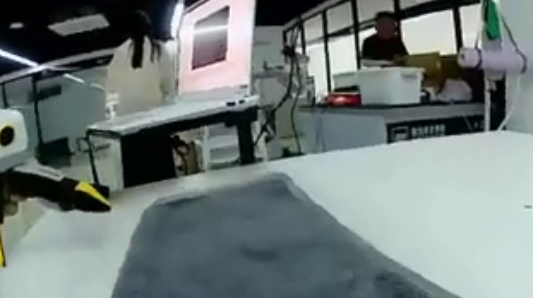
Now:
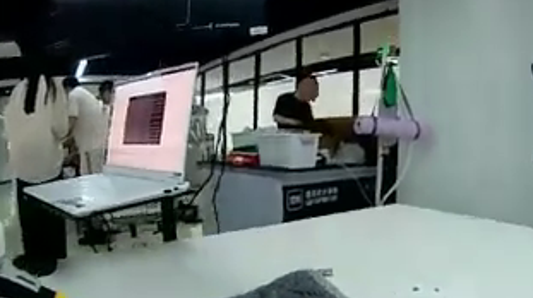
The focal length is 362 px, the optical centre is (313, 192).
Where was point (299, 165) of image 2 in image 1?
[402, 101]
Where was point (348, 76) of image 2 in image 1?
[448, 14]
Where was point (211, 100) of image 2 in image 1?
[312, 49]
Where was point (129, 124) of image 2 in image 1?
[196, 48]
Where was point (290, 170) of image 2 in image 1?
[393, 106]
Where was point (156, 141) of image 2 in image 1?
[222, 58]
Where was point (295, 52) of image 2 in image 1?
out of view
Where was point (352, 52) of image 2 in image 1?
out of view
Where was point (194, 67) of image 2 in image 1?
out of view
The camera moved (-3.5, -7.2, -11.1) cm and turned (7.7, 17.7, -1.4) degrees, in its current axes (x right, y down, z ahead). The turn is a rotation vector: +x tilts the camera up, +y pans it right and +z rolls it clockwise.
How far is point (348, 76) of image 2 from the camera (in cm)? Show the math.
Match in image 1: (448, 14)
Lens distortion: too large to triangulate
Estimated depth ≈ 405.1 cm
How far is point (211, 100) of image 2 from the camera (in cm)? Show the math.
Match in image 1: (312, 49)
Lens distortion: too large to triangulate
Estimated depth ≈ 610.8 cm
